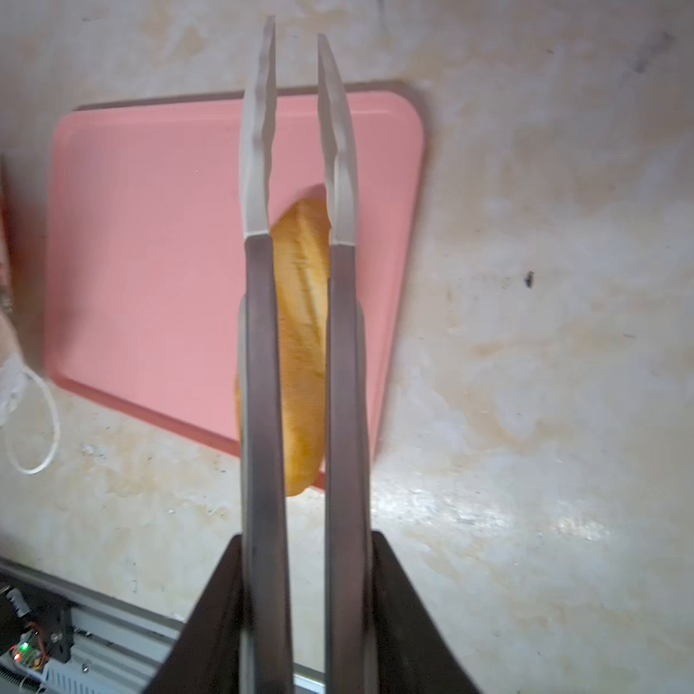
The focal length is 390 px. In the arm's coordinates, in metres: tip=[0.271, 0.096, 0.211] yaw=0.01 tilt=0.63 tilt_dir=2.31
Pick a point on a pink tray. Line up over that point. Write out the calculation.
Pink tray: at (146, 244)
Spot straight below the gripper: (422, 412)
Gap right in the image ≈ -0.251 m
Gap up in the image ≈ 0.133 m
Image right, in the arm's axes = (cos(yaw), sin(yaw)) = (cos(0.01), sin(0.01)) = (1.000, 0.010)
Image up, in the arm's axes = (-sin(yaw), cos(yaw)) = (-0.010, 1.000)
Move = gap right * image right + gap up * image up = -0.251 * (1.000, 0.010) + 0.133 * (-0.010, 1.000) = (-0.252, 0.130) m
New position = tip + move = (0.271, 0.096) + (-0.252, 0.130) = (0.019, 0.226) m
Length of the move = sqrt((-0.252)^2 + 0.130^2) = 0.284 m
Lined up before the move (within 0.02 m)? 0.284 >= 0.02, so no
